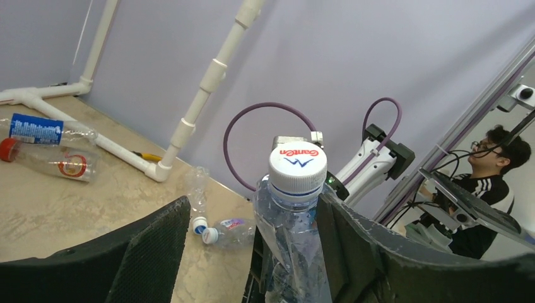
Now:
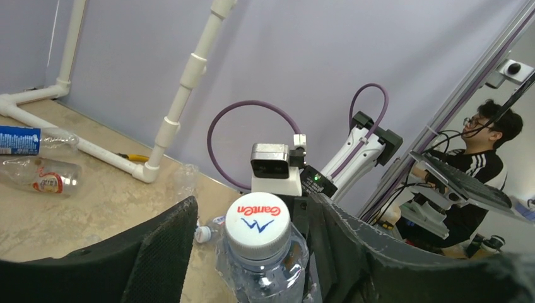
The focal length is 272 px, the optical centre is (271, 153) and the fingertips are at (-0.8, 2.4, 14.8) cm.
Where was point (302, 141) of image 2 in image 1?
[319, 137]
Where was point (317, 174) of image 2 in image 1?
[331, 177]
